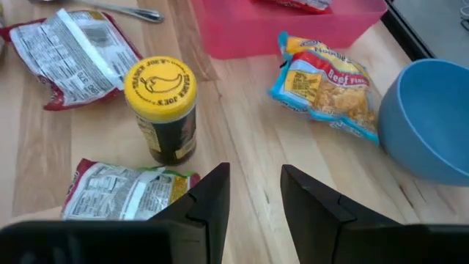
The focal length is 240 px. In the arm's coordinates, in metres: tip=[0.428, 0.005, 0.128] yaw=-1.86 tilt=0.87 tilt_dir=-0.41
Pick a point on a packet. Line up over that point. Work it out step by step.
Packet: pixel (323, 87)
Where the gripper would land: (225, 221)
Offset right in the image ≈ 0.102 m
Offset up in the image ≈ 0.138 m
Image right, in the arm's axes = (cos(yaw), sin(yaw)) = (cos(-1.86), sin(-1.86)) = (-0.285, -0.958)
Image up, in the arm's axes = (-sin(yaw), cos(yaw)) = (0.958, -0.285)
Move = offset right × image right + offset up × image up = 0.102 × (-0.285, -0.958) + 0.138 × (0.958, -0.285) = (0.103, -0.137) m
Goal = tip + move = (0.428, 0.005) + (0.103, -0.137) = (0.531, -0.132) m
Distance to move = √(0.103² + (-0.137)²) = 0.171 m
Lined up already (within 0.02 m)? 0.171 ≥ 0.02, so no
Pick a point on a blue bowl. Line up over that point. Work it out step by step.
Blue bowl: pixel (423, 109)
Where the gripper would land: (225, 221)
Offset right in the image ≈ 0.259 m
Offset up in the image ≈ 0.144 m
Image right, in the arm's axes = (cos(yaw), sin(yaw)) = (cos(-1.86), sin(-1.86)) = (-0.285, -0.958)
Image up, in the arm's axes = (-sin(yaw), cos(yaw)) = (0.958, -0.285)
Move = offset right × image right + offset up × image up = 0.259 × (-0.285, -0.958) + 0.144 × (0.958, -0.285) = (0.064, -0.289) m
Goal = tip + move = (0.428, 0.005) + (0.064, -0.289) = (0.492, -0.284) m
Distance to move = √(0.064² + (-0.289)²) = 0.296 m
Lined up already (within 0.02 m)? 0.296 ≥ 0.02, so no
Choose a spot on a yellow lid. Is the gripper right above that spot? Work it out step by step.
Yellow lid: pixel (160, 85)
Where the gripper would land: (225, 221)
Offset right in the image ≈ -0.057 m
Offset up in the image ≈ 0.070 m
Image right, in the arm's axes = (cos(yaw), sin(yaw)) = (cos(-1.86), sin(-1.86)) = (-0.285, -0.958)
Image up, in the arm's axes = (-sin(yaw), cos(yaw)) = (0.958, -0.285)
Move = offset right × image right + offset up × image up = -0.057 × (-0.285, -0.958) + 0.070 × (0.958, -0.285) = (0.083, 0.035) m
Goal = tip + move = (0.428, 0.005) + (0.083, 0.035) = (0.511, 0.040) m
Distance to move = √(0.083² + 0.035²) = 0.090 m
Lined up (within 0.02 m)? 0.090 ≥ 0.02, so no
